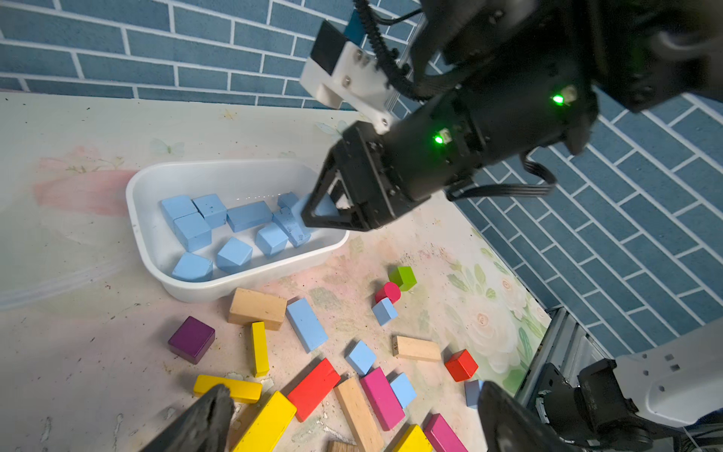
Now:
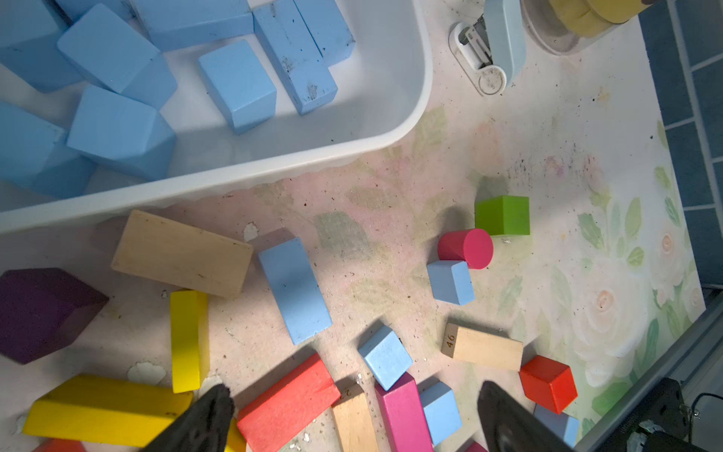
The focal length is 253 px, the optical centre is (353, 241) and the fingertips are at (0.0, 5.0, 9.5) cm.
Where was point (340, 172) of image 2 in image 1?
[318, 269]
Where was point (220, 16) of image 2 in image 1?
[261, 216]
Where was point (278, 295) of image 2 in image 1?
[299, 326]
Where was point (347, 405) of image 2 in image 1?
[345, 383]
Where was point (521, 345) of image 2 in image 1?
[437, 345]
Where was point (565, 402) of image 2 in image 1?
[472, 371]
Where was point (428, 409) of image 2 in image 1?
[393, 384]
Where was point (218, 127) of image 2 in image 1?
[262, 256]
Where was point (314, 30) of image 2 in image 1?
[297, 218]
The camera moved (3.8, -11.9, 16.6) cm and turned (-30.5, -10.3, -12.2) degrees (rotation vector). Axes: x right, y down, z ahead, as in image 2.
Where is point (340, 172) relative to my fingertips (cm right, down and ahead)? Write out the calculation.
In image 1: (318, 269)
Lens distortion: small, but non-square pixels can throw off triangulation
Estimated depth ~ 18.9 cm
Right of the camera ~ -1.0 cm
Down from the camera ~ -4.8 cm
From the fingertips = (right, down, depth) - fingertips = (-1.0, -4.8, 18.9) - (0.0, 5.0, 9.5) = (-1.0, -9.8, 9.4) cm
Is that point where the fingertips would close? no
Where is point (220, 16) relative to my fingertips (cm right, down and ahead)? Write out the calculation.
In image 1: (261, 216)
Lens distortion: small
Without the rotation = (261, 216) rotated by (30.5, 10.3, 12.2) degrees = (320, 43)
Shift in x = 320 - 220 = 100 px
Pixels from centre = 320 - 353 = -33 px
Depth = (focal length * move right - pixels from centre * move ahead) / shift = (253 * 3.8 - (-33) * 16.6) / 100 = (961.4 - (-547.8)) / 100 = 1509.2 / 100 = 15.1 cm
Right of the camera ~ -7.9 cm
Down from the camera ~ -12.6 cm
From the fingertips = (right, down, depth) - fingertips = (-7.9, -12.6, 15.1) - (0.0, 5.0, 9.5) = (-7.9, -17.6, 5.6) cm
Is that point where the fingertips would close? no
